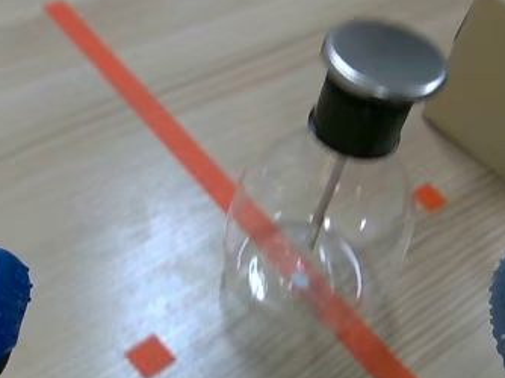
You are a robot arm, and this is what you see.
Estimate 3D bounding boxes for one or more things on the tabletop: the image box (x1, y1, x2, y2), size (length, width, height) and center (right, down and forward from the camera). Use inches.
- clear glass bottle: [224, 21, 446, 308], [3.9, 1.6, 6.0], [1.6, 0.1, 11.4] in

